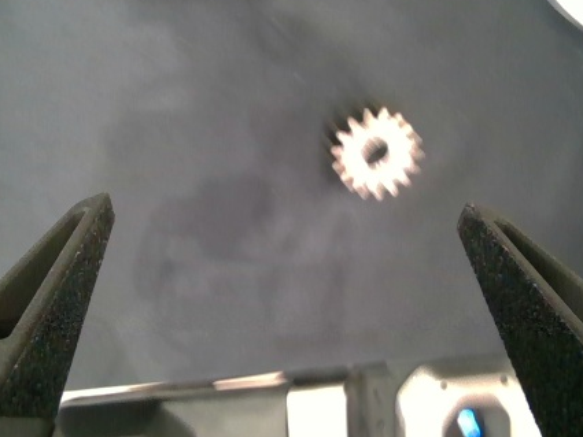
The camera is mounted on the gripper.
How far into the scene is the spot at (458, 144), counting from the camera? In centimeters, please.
Somewhere near 25.6 centimeters.
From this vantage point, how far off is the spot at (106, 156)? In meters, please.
Maybe 0.225 meters.
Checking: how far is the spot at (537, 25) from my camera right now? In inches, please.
9.1 inches from the camera.
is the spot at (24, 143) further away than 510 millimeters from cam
no
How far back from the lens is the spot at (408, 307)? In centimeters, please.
The camera is 31.2 centimeters from the spot at (408, 307).
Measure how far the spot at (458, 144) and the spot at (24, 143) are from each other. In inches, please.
Around 9.1 inches.
